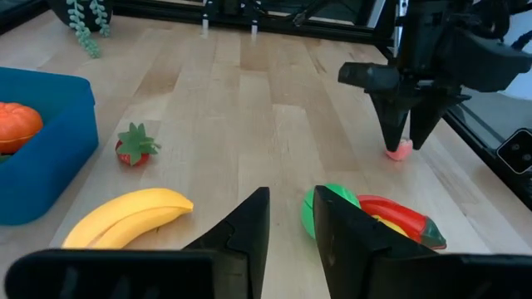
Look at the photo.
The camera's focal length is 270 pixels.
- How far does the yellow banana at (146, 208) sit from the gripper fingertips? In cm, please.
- 13.1 cm
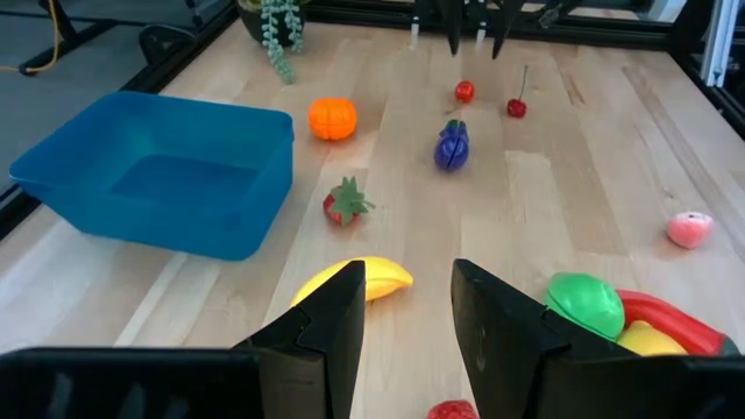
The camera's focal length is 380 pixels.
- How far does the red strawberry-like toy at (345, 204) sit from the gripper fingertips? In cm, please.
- 21.0 cm
